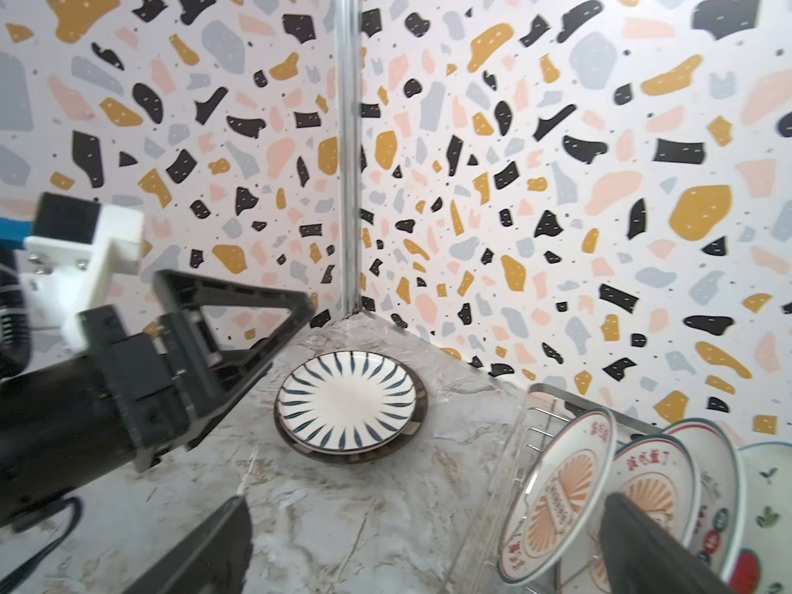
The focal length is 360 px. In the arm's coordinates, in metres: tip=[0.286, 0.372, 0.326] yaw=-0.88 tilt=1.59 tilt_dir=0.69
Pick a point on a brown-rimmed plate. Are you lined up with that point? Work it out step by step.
Brown-rimmed plate: pixel (414, 427)
Where the gripper would land, going straight down: below the picture
Offset right in the picture ≈ 0.006 m
Offset up in the picture ≈ 0.322 m
Picture right, in the arm's axes = (cos(yaw), sin(yaw)) = (cos(-0.88), sin(-0.88)) = (0.637, -0.771)
Picture up, in the arm's axes = (-sin(yaw), cos(yaw)) = (0.771, 0.637)
Move = offset right × picture right + offset up × picture up = 0.006 × (0.637, -0.771) + 0.322 × (0.771, 0.637) = (0.252, 0.200) m
Target = tip + move = (0.286, 0.372) + (0.252, 0.200) = (0.538, 0.572) m
Length of the move = √(0.252² + 0.200²) = 0.322 m
Lined up (within 0.02 m)? 0.322 ≥ 0.02, so no
